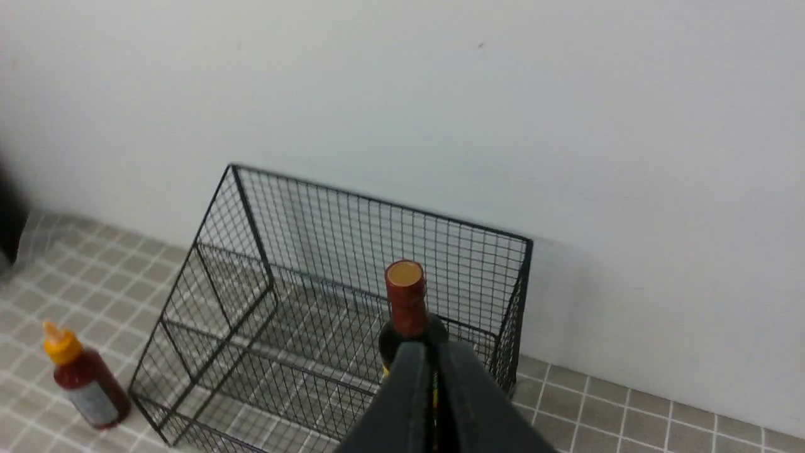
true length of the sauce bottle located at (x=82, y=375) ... 159 millimetres
